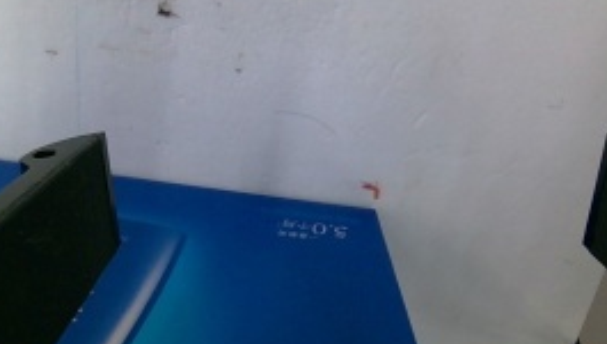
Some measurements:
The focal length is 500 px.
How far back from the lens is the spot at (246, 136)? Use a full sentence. From where the picture was taken, the spot at (246, 136) is about 250 mm away.
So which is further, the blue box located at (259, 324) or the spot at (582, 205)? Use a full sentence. Of the blue box located at (259, 324) and the spot at (582, 205), the more distant from the viewpoint is the spot at (582, 205).
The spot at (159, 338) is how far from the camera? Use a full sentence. The camera depth at the spot at (159, 338) is 163 mm.
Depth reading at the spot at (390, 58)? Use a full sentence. The camera depth at the spot at (390, 58) is 238 mm.
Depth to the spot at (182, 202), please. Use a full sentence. The camera is separated from the spot at (182, 202) by 242 mm.
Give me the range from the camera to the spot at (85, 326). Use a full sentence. The z-distance from the camera to the spot at (85, 326) is 161 mm.
